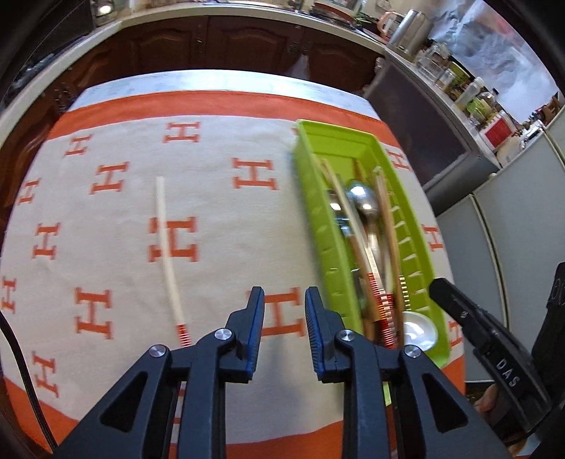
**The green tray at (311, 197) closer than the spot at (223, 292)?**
No.

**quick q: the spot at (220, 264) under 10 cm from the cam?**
No.

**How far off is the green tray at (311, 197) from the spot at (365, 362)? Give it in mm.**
177 mm.

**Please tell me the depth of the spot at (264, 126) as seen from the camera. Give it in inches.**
10.6 in.

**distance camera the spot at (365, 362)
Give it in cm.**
6.1 cm.

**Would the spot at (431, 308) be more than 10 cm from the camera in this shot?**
Yes.

